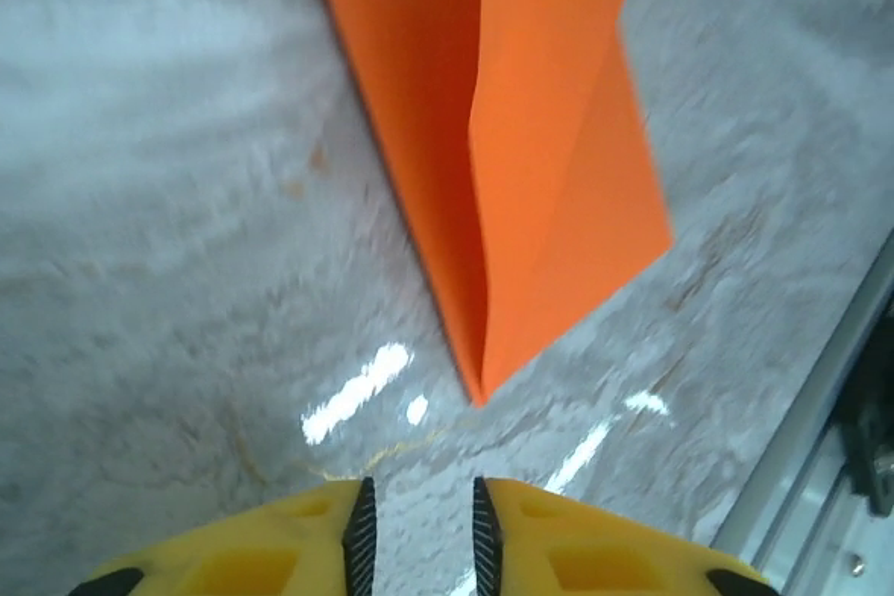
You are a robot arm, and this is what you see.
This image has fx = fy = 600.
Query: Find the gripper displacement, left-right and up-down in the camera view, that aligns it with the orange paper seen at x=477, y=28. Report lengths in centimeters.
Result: Go 1.1 cm to the right and 6.7 cm up.
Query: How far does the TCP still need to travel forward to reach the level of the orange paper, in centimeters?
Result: About 7.5 cm, forward only.
